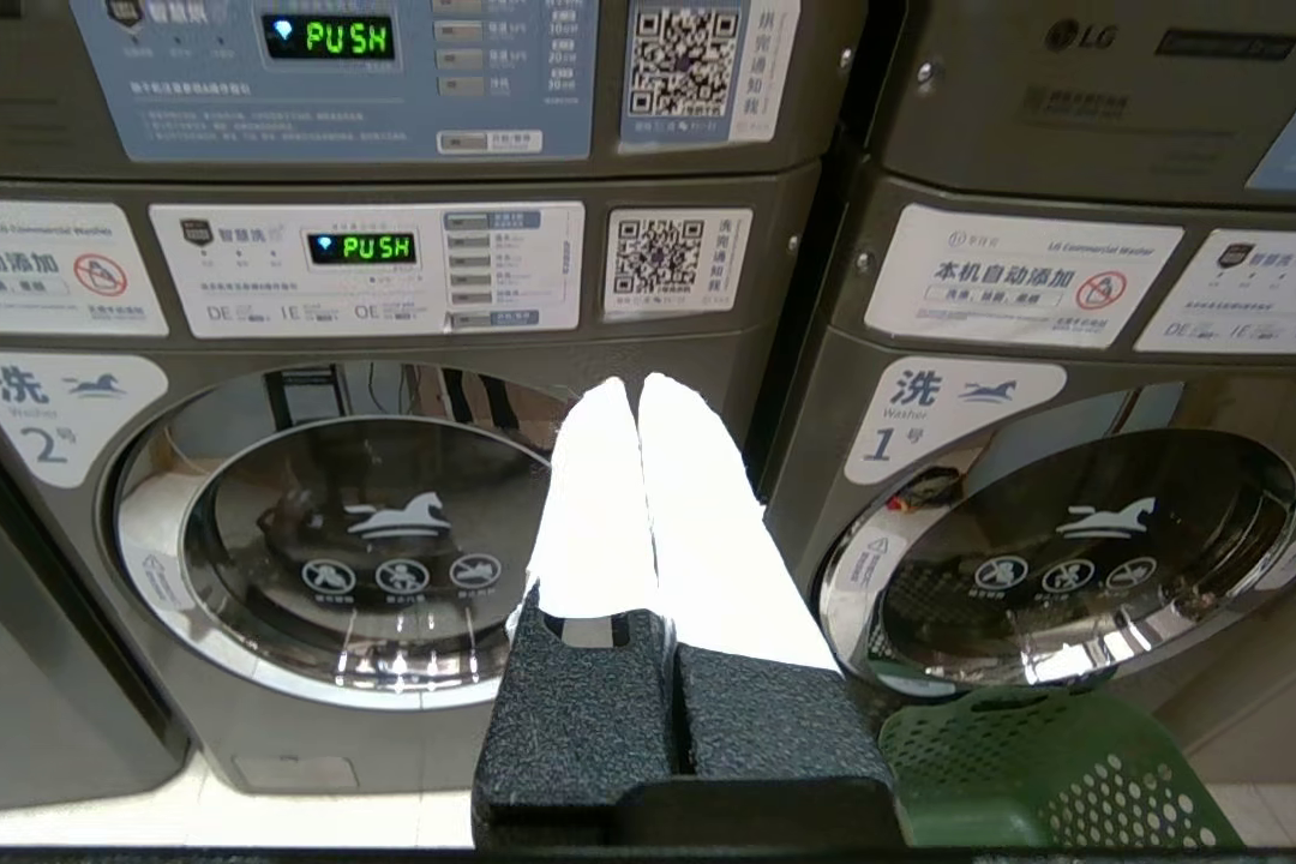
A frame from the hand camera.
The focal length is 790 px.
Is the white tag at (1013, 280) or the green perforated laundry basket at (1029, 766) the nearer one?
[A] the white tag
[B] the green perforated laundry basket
A
